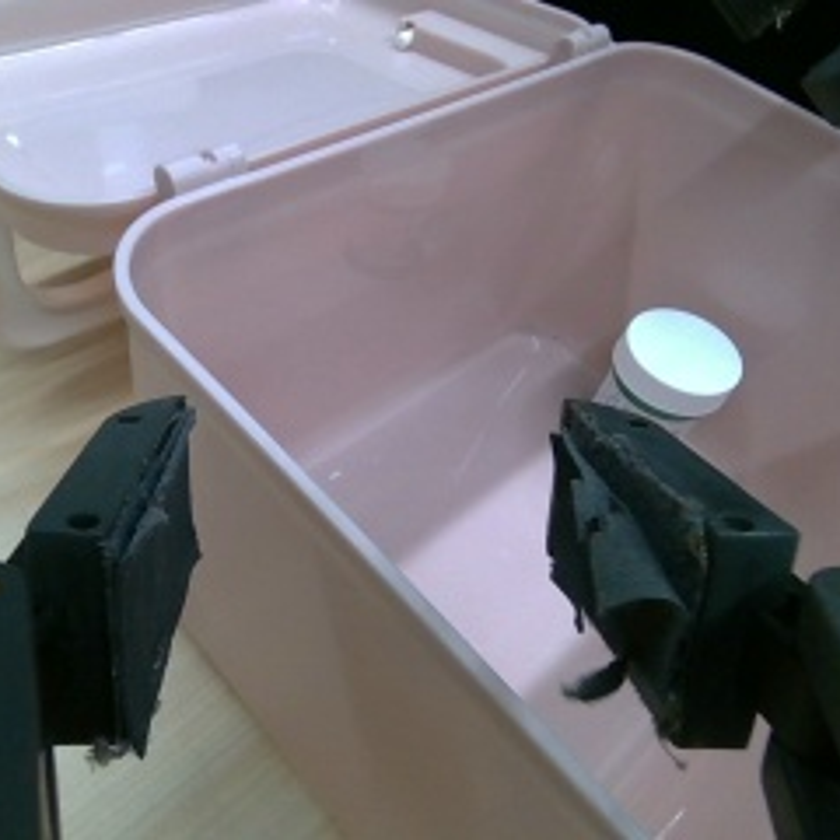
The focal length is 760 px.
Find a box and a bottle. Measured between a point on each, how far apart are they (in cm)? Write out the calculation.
Box: at (799, 229), depth ≈ 24.5 cm
Bottle: at (677, 362), depth ≈ 25.9 cm
Offset in the image plane ≈ 5.4 cm
Depth offset = 25.9 − 24.5 = 1.4 cm
Distance = √(offset in the image plane² + depth offset²) = √(5.4² + 1.4²) = 5.6 cm
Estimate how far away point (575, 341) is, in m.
0.33
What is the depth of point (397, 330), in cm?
27.3
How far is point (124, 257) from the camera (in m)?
0.16
